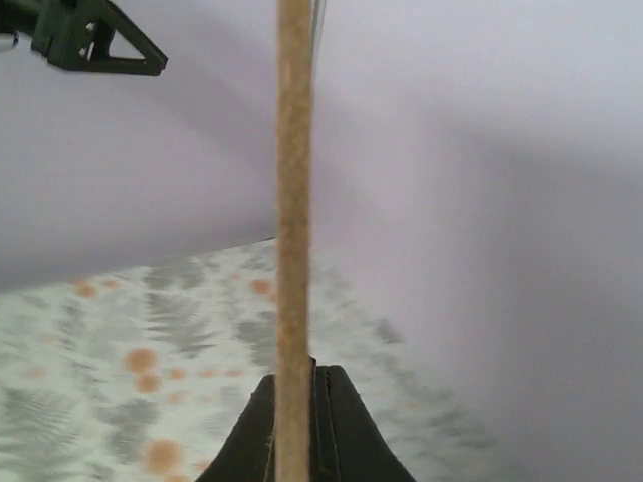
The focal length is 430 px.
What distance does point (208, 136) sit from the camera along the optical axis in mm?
724

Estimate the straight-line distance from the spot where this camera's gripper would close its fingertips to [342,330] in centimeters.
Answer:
60.8

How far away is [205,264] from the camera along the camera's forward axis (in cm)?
76.9

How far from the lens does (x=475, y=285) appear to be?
54.3cm

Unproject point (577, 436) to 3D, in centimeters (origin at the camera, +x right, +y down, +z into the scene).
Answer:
(26.7, 20.5, 47.0)

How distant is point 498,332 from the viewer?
0.53m

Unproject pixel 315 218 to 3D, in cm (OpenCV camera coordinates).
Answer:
(-1.3, -4.4, 84.5)

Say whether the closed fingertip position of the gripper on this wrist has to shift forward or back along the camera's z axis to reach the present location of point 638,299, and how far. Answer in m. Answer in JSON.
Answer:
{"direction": "forward", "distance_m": 0.297}

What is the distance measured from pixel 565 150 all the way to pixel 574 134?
16mm

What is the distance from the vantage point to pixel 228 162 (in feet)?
2.54

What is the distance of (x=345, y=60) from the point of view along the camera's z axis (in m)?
0.66

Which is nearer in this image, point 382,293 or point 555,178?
point 555,178

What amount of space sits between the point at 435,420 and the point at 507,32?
470 millimetres

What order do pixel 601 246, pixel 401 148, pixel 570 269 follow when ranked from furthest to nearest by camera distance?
pixel 401 148 → pixel 570 269 → pixel 601 246

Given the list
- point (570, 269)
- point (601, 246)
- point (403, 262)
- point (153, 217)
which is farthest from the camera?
point (153, 217)

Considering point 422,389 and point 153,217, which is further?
point 153,217

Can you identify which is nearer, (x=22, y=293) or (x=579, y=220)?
(x=579, y=220)

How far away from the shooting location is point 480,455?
55.5 centimetres

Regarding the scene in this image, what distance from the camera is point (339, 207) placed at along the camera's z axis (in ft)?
2.51

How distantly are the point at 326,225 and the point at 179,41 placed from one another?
0.40 metres

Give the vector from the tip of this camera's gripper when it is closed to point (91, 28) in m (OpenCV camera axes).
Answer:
(-0.183, -0.210, 0.244)

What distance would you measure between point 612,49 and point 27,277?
32.19 inches

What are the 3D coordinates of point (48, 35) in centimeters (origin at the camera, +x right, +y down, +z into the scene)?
(-21.8, -16.4, 32.5)

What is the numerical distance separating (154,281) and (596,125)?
0.63m

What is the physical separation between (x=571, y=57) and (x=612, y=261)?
18.5cm

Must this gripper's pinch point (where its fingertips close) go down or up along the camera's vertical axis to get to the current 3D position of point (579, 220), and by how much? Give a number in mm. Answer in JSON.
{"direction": "up", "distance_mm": 54}

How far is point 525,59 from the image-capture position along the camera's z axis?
1.425 ft
